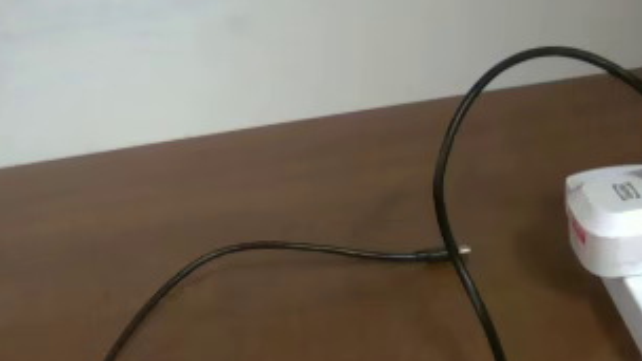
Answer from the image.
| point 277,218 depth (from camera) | 0.492 m. |
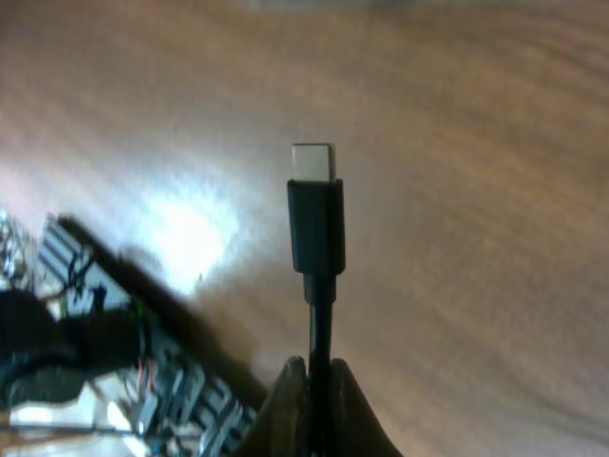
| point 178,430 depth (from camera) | 0.367 m. |
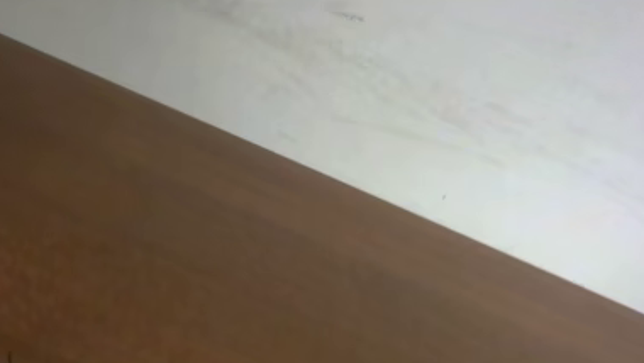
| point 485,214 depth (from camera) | 0.643 m. |
